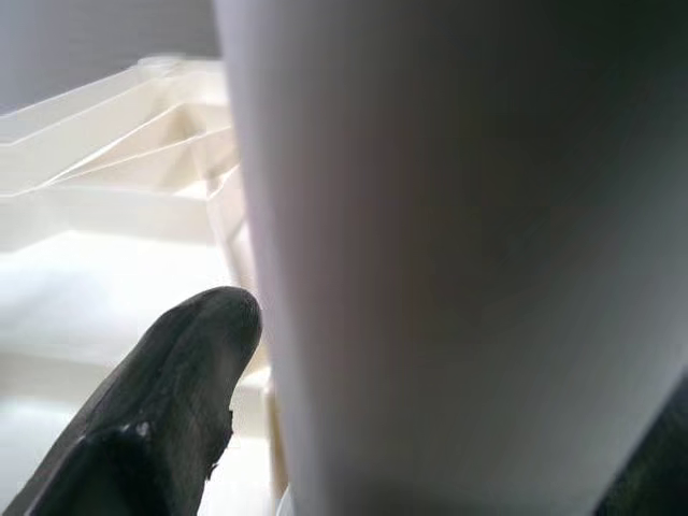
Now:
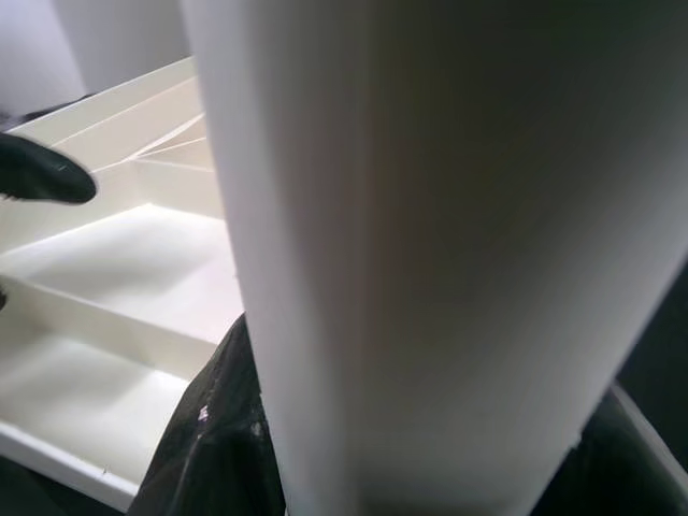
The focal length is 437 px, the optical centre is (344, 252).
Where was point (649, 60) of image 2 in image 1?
out of view
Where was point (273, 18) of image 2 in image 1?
out of view
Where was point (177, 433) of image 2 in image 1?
on the gripper
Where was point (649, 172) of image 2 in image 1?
out of view
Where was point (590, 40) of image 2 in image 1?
out of view
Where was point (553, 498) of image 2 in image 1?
out of view
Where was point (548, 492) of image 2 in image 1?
out of view
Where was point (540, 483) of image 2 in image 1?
out of view
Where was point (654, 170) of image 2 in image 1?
out of view
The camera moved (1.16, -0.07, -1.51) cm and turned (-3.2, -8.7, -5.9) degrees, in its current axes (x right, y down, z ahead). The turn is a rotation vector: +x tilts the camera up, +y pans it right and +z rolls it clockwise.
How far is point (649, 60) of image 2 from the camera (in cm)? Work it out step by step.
Match in image 1: out of view, so can't triangulate
Estimated depth ≈ 4.0 cm
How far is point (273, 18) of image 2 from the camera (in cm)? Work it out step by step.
Match in image 1: out of view, so can't triangulate
Estimated depth ≈ 4.4 cm
